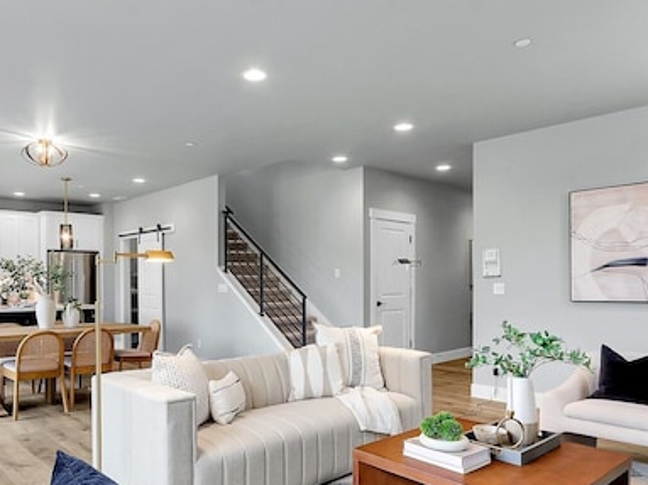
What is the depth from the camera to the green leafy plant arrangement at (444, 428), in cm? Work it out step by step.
Edge pixels: (419, 425), (463, 430)
True size across the view ≈ 19.2 cm
Apparent size = √((463 - 419)² + (430 - 425)²) = 44 px
Focal length ≈ 540 px
Distance from the camera = focal length × true size / apparent size = 540 × 19.2 / 44 = 235.6 cm
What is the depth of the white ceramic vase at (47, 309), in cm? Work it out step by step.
Edge pixels: (45, 293), (45, 329)
True size across the view ≈ 38.4 cm
Apparent size = 329 - 293 = 36 px
Distance from the camera = focal length × true size / apparent size = 540 × 38.4 / 36 = 576.0 cm
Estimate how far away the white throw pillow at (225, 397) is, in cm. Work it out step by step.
Edge pixels: (229, 371), (229, 423)
True size across the view ≈ 30.2 cm
Apparent size = 423 - 371 = 52 px
Distance from the camera = focal length × true size / apparent size = 540 × 30.2 / 52 = 313.6 cm
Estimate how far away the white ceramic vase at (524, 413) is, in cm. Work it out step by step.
Edge pixels: (520, 376), (523, 444)
True size across the view ≈ 31.7 cm
Apparent size = √((523 - 520)² + (444 - 376)²) = 68 px
Distance from the camera = focal length × true size / apparent size = 540 × 31.7 / 68 = 251.7 cm
